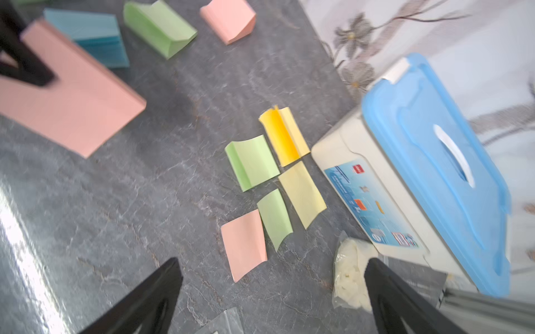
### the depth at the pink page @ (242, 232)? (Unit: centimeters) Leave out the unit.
29.6

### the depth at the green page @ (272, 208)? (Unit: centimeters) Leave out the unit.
32.7

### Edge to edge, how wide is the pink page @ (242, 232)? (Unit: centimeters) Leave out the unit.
6.3

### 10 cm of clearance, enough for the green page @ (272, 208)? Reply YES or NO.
YES

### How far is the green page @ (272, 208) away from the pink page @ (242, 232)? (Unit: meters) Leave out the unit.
0.063

